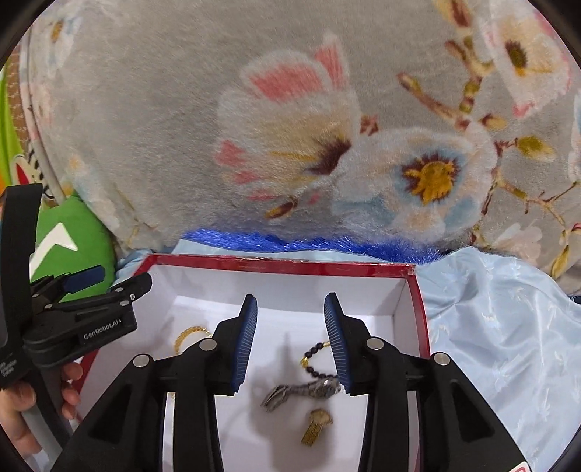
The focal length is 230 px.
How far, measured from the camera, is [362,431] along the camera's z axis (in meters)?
0.149

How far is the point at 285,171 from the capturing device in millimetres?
261

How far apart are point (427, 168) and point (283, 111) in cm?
16.5

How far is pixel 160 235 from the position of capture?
390 millimetres

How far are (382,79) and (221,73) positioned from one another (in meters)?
0.156

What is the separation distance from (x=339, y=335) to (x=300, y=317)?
0.626 ft

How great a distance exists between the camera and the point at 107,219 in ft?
1.231

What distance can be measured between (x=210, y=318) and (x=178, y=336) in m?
0.055

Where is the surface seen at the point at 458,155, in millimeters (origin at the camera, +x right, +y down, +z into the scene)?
(181, -89, 187)

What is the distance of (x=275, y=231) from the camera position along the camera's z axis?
13.48 inches

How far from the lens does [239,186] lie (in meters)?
0.293

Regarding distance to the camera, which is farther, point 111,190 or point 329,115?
point 111,190

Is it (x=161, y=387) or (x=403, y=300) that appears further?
(x=403, y=300)

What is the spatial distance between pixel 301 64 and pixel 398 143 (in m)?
0.125

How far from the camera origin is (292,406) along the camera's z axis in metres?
0.182

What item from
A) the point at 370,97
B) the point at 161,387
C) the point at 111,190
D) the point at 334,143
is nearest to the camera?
the point at 161,387

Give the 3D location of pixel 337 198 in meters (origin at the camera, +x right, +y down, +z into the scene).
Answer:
(0.059, -0.047, 0.279)

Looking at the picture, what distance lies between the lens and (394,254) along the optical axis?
0.999 feet

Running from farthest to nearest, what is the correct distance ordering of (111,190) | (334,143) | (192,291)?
1. (111,190)
2. (192,291)
3. (334,143)

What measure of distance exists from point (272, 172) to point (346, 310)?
0.185 m

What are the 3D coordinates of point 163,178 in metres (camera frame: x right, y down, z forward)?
(-0.192, -0.089, 0.301)

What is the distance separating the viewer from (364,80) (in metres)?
0.167

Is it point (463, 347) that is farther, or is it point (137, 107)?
point (137, 107)
